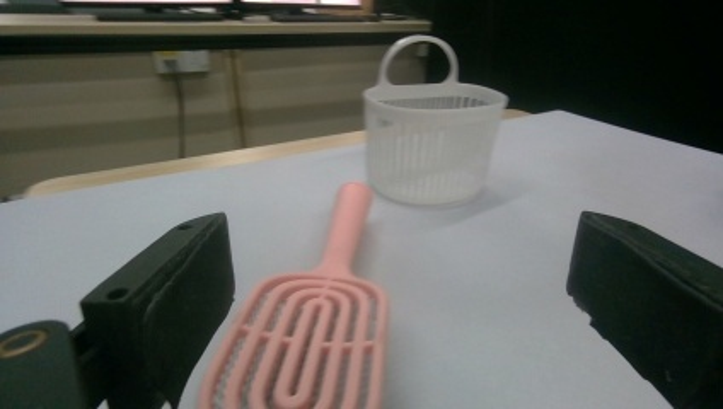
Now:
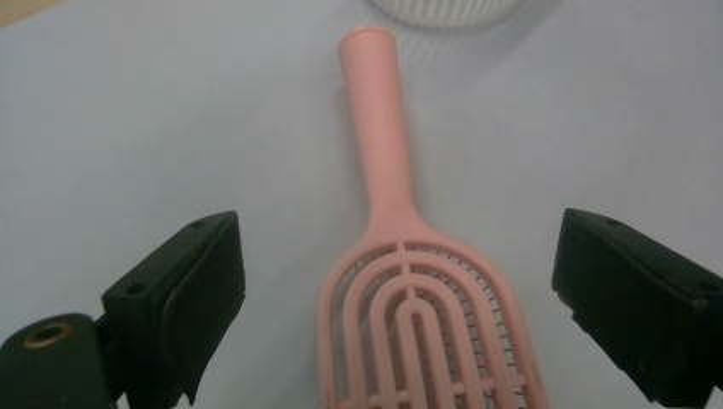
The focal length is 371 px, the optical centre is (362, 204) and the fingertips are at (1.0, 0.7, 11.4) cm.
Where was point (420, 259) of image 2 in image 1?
[338, 285]
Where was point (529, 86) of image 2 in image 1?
[469, 238]
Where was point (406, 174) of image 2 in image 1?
[352, 252]
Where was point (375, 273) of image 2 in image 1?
[303, 284]
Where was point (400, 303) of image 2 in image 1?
[312, 299]
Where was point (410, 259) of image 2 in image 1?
[331, 284]
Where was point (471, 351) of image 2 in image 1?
[345, 328]
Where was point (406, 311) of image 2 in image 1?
[313, 302]
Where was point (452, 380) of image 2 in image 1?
[325, 340]
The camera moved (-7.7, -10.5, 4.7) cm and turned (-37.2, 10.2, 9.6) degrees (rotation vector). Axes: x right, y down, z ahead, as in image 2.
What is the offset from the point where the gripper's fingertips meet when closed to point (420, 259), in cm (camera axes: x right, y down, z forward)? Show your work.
Same point in image 1: (338, 285)
Lens distortion: small
Without the rotation = (338, 285) rotated by (37.2, -10.2, -9.6) degrees = (257, 41)
Disparity in y = 41 - 259 = -218 px
Pixels from centre = 41 - 204 = -163 px
Depth = (focal length * move down - pixels from centre * move ahead) / disparity = (371 * (-10.5) - (-163) * 4.7) / (-218) = (-3895.5 - (-766.1)) / (-218) = -3129.4 / (-218) = 14.4 cm
Right of the camera = (x - centre x) * depth / focal length = (420 - 362) * 14.4 / 371 = 2.3 cm
Down from the camera = (y - centre y) * depth / focal length = (259 - 204) * 14.4 / 371 = 2.1 cm
Offset = (right, down, depth) - fingertips = (2.3, 2.1, 14.4) - (1.0, 0.7, 11.4) = (1.3, 1.4, 3.0) cm
Is that point where the fingertips would close? no
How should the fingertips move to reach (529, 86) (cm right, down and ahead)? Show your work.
Same point in image 1: (469, 238)
Lens distortion: small
Without the rotation = (469, 238) rotated by (37.2, -10.2, -9.6) degrees = (393, -40)
Disparity in x = 393 - 529 = -136 px
Pixels from centre = 393 - 362 = 31 px
Depth = (focal length * move right - pixels from centre * move ahead) / disparity = (371 * (-7.7) - 31 * 4.7) / (-136) = (-2856.7 - 145.7) / (-136) = -3002.4 / (-136) = 22.1 cm
Right of the camera = (x - centre x) * depth / focal length = (529 - 362) * 22.1 / 371 = 9.9 cm
Down from the camera = (y - centre y) * depth / focal length = (86 - 204) * 22.1 / 371 = -7.0 cm
Offset = (right, down, depth) - fingertips = (9.9, -7.0, 22.1) - (1.0, 0.7, 11.4) = (8.9, -7.7, 10.7) cm
Is that point where the fingertips would close? no
